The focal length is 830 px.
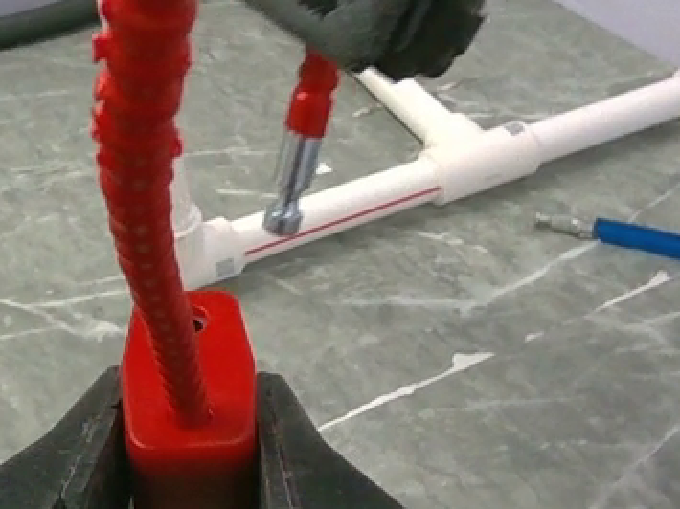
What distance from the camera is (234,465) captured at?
0.108 m

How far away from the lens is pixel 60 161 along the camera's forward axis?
1.828 ft

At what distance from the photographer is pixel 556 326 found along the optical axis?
438 mm

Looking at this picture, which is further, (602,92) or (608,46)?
(608,46)

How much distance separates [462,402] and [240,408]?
30.2 centimetres

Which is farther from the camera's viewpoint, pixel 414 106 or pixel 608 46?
pixel 608 46

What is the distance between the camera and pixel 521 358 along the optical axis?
1.381 ft

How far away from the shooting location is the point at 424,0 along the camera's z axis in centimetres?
9.6

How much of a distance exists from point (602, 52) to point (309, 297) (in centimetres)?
33.2

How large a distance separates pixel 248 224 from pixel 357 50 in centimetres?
36.5

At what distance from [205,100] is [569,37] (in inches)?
11.11

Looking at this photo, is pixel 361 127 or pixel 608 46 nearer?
pixel 361 127

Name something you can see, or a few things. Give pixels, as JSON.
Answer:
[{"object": "ribbed red cable", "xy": [150, 119]}]

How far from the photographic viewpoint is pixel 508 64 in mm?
639

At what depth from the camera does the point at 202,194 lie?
52.7 cm

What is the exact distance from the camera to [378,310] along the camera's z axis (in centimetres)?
44.7

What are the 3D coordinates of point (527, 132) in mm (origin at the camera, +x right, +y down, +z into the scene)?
(108, -71, 513)

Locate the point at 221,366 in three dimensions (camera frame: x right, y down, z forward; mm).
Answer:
(-17, 16, 118)
